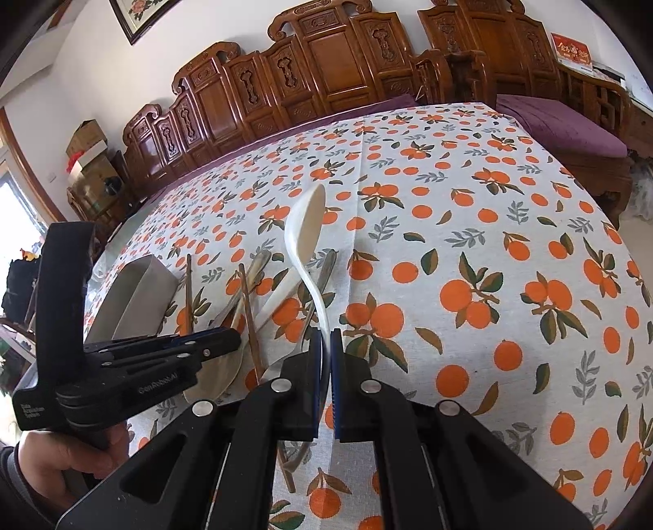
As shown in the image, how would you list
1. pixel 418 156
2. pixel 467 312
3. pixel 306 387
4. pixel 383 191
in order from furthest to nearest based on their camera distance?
pixel 418 156, pixel 383 191, pixel 467 312, pixel 306 387

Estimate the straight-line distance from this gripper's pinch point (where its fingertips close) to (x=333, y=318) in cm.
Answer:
6.2

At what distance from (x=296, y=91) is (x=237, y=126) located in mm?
388

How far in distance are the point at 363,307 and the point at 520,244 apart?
14.9 centimetres

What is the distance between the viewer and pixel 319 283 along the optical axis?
0.719 feet

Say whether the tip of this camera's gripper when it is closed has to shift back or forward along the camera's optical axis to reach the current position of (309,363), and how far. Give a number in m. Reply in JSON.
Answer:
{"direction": "back", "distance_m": 0.036}

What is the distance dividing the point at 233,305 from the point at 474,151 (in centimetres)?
36.3

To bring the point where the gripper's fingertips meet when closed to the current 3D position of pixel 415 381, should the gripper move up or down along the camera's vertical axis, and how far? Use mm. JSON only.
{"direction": "down", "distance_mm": 30}

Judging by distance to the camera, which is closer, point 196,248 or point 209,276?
point 209,276

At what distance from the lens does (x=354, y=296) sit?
19.7 cm

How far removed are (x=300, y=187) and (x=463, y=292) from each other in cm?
26.9

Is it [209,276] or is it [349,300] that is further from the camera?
[209,276]

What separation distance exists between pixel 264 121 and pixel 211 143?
15.29 inches

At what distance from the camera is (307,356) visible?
0.321 ft

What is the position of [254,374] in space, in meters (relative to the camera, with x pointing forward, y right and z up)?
(0.181, -0.056, -0.078)

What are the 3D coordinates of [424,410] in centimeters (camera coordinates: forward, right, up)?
(7.0, 3.3, -4.5)

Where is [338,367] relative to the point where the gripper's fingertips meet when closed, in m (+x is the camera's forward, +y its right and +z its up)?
(-0.037, 0.004, 0.001)

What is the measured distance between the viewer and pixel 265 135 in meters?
1.166

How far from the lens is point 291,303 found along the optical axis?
0.707 feet

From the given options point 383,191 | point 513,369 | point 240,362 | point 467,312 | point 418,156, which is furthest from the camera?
point 418,156

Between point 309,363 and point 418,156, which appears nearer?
point 309,363

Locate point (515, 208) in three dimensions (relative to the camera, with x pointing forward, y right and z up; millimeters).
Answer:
(191, 189, 66)

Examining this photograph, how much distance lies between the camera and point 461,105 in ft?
1.337

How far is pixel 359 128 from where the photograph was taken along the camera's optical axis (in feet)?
1.471

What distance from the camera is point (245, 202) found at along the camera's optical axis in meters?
0.388

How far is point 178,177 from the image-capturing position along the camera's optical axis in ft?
4.717

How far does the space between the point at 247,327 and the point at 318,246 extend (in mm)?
105
